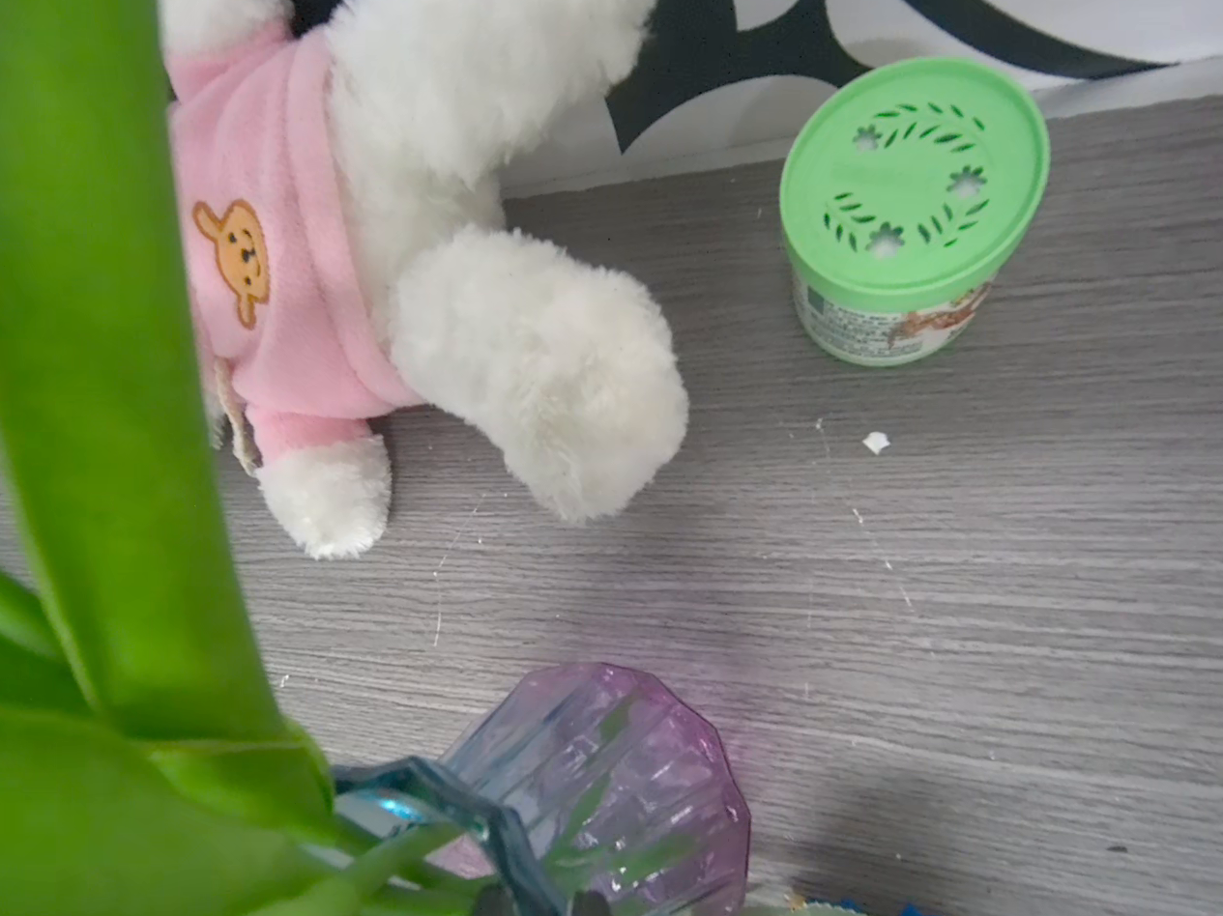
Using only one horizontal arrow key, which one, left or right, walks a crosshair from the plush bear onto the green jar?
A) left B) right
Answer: B)
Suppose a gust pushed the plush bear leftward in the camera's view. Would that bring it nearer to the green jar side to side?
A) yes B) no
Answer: B)
